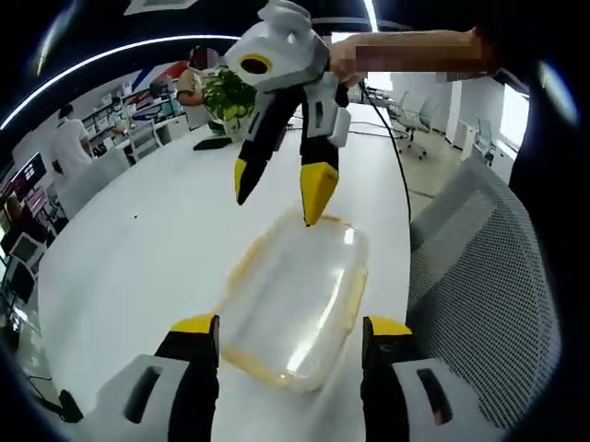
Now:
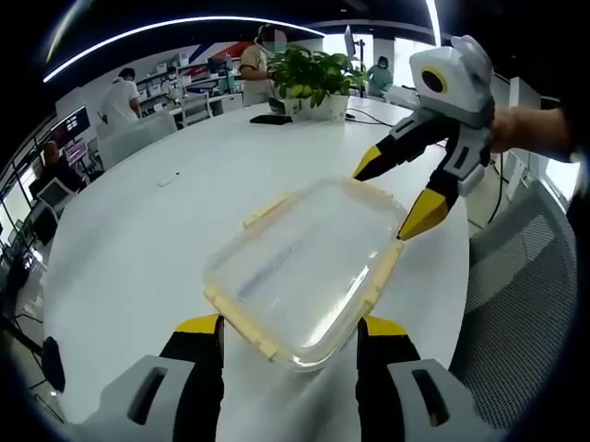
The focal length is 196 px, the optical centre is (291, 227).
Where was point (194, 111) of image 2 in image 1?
[143, 140]
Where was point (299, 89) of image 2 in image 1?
[234, 110]
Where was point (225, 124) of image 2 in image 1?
[171, 156]
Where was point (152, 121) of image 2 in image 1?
[104, 162]
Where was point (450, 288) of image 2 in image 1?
[390, 275]
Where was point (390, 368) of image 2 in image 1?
on the gripper
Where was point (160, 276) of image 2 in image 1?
[143, 314]
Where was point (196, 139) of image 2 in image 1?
[147, 176]
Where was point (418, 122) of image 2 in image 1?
moved
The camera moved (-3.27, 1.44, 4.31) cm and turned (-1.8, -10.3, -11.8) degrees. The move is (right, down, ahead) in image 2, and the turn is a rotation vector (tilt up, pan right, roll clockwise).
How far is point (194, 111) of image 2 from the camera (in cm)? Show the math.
Same point in image 1: (143, 140)
Lens distortion: too large to triangulate
Estimated depth: about 235.8 cm
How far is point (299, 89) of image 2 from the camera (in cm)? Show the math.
Same point in image 1: (234, 110)
Lens distortion: too large to triangulate
Estimated depth: about 54.2 cm
